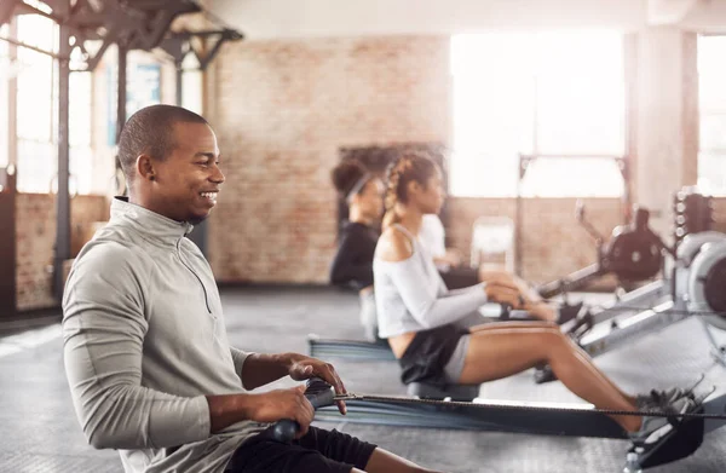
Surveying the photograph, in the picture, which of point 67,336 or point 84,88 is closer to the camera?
point 67,336

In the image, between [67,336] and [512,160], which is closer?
[67,336]

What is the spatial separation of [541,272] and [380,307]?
6.94 m

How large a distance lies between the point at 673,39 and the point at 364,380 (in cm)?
684

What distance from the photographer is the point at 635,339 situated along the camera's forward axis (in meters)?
3.95

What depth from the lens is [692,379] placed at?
426cm

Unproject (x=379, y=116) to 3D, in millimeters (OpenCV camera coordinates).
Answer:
(218, -1598, 9672)

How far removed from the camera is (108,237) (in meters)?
1.27

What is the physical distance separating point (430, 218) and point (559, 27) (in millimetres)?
5594

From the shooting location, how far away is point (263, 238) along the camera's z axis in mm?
10016

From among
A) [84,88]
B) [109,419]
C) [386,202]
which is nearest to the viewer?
[109,419]

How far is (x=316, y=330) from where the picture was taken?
20.3 feet

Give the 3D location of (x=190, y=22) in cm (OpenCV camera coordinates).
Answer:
(-224, -279, 943)

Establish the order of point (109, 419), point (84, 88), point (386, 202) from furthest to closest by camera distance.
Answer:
1. point (84, 88)
2. point (386, 202)
3. point (109, 419)

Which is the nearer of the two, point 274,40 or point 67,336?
point 67,336

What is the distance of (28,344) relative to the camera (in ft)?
17.6

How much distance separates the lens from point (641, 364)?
471 centimetres

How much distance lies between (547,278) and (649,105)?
8.17 ft

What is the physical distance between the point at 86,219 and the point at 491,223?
4.94m

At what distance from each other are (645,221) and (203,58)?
5.76 metres

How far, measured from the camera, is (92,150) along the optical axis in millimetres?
8852

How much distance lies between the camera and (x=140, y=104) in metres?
9.02

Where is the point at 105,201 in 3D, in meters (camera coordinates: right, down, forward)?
(-3.03, -0.41, 8.55)
